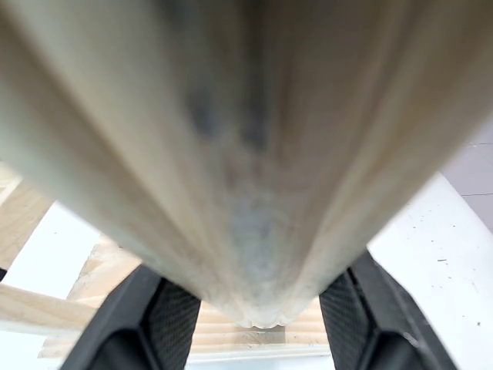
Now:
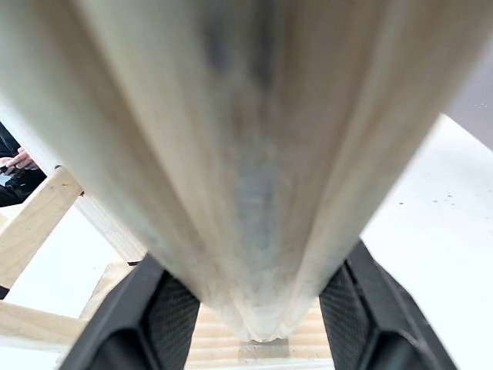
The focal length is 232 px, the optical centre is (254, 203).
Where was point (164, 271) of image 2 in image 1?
on the gripper
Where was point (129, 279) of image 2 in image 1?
on the gripper
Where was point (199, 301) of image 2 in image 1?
on the gripper
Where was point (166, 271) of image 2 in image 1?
on the gripper
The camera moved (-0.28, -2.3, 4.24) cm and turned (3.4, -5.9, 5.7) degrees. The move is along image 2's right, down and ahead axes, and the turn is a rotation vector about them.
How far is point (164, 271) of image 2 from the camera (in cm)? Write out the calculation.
Match in image 1: it moves with the camera, so can't triangulate
Depth ≈ 6.4 cm
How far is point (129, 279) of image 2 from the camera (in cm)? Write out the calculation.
Match in image 1: it moves with the camera, so can't triangulate
Depth ≈ 6.3 cm
